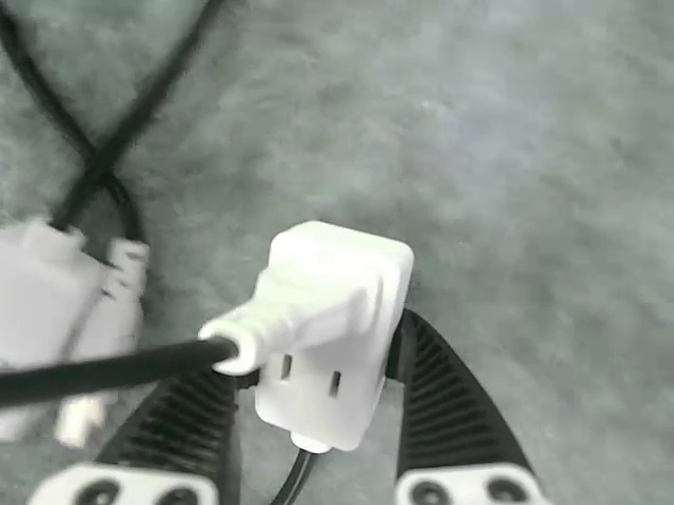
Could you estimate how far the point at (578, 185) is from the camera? 0.141 meters.
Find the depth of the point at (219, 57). 0.133 meters.
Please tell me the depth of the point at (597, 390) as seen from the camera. 0.148 meters.
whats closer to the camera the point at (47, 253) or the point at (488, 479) The point at (488, 479).
